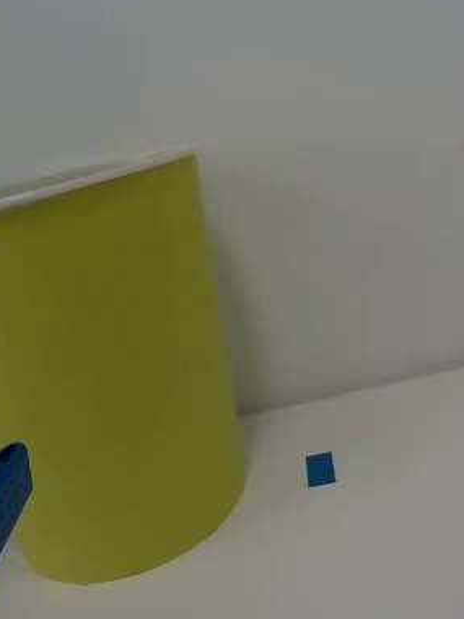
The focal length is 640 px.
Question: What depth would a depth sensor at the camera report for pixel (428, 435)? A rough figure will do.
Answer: 0.45 m

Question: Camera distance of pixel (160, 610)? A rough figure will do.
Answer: 0.36 m

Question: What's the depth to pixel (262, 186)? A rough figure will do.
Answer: 0.48 m

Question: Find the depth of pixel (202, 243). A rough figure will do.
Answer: 0.40 m

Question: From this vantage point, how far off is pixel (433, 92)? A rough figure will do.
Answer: 0.46 m

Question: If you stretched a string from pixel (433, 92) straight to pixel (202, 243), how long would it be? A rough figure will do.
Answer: 0.22 m

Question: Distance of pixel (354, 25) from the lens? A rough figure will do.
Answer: 0.44 m

